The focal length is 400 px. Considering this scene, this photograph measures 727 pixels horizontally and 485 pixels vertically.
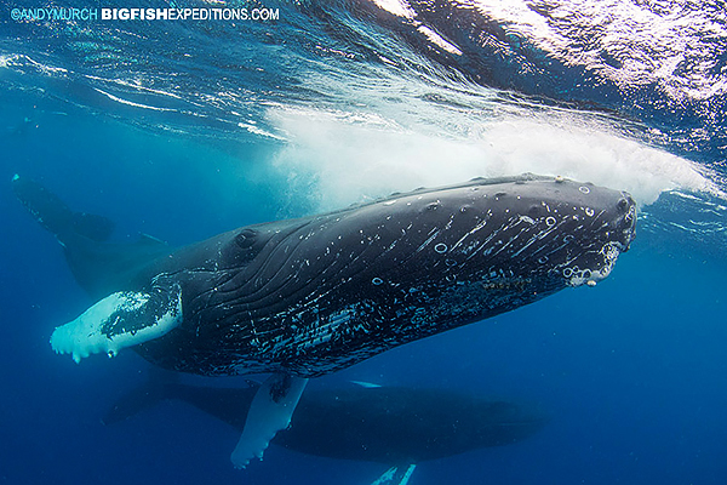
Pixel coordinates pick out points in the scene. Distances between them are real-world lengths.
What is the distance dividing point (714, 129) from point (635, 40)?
221 inches

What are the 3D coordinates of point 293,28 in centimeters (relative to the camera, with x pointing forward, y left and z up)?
(930, 161, 495)

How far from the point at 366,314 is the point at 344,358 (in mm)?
889

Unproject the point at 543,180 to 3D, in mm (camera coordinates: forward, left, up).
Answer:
(3035, -1361, 472)

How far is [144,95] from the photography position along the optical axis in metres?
22.3

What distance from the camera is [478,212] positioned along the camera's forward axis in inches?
106

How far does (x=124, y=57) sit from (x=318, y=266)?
52.7 ft

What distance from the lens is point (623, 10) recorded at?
618 centimetres

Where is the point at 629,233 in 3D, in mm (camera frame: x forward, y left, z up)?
(2623, -1738, 59)

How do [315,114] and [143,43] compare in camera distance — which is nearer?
[143,43]

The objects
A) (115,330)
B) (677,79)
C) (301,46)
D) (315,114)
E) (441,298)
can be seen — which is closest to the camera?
(441,298)

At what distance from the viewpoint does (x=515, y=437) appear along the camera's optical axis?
1425 centimetres

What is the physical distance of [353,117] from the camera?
61.5 ft

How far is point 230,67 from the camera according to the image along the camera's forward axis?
1394cm

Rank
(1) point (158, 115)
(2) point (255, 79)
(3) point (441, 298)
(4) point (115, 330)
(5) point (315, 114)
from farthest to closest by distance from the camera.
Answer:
(1) point (158, 115)
(5) point (315, 114)
(2) point (255, 79)
(4) point (115, 330)
(3) point (441, 298)

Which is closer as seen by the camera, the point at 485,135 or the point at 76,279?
the point at 76,279

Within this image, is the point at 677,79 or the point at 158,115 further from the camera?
the point at 158,115

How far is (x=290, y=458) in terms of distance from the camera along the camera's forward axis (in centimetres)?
1805

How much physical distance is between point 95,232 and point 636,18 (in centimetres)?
1738

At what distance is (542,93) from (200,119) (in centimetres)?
2397

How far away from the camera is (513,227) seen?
2580 millimetres

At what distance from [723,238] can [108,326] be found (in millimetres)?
32634

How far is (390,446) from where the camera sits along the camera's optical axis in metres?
12.1
